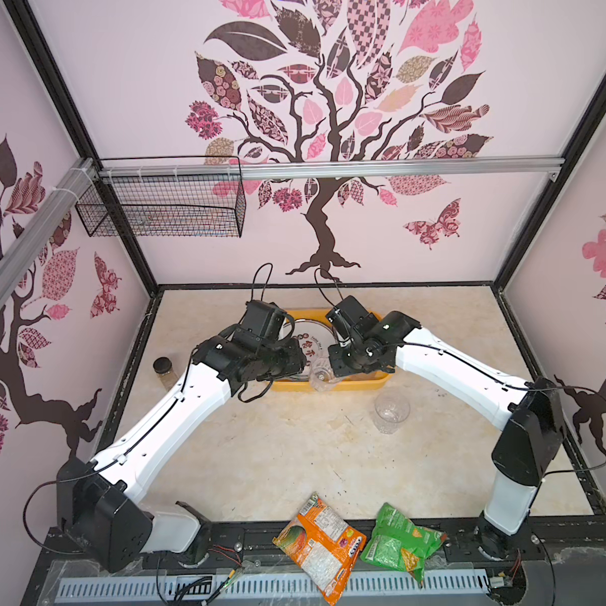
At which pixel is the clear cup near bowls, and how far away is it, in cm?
(390, 411), 94.4 cm
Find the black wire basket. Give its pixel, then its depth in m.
(204, 197), 0.963 m
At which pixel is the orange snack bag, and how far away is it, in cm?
(325, 546), 73.0 cm
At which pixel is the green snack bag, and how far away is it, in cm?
(397, 543), 71.3 cm
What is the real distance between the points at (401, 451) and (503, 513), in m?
0.294
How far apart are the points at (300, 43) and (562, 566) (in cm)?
118.3
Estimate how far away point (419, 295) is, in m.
1.211
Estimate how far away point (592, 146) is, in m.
0.874
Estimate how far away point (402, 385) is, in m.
1.000
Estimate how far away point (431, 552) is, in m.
0.714
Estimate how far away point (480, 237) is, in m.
1.163
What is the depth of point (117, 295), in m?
1.063
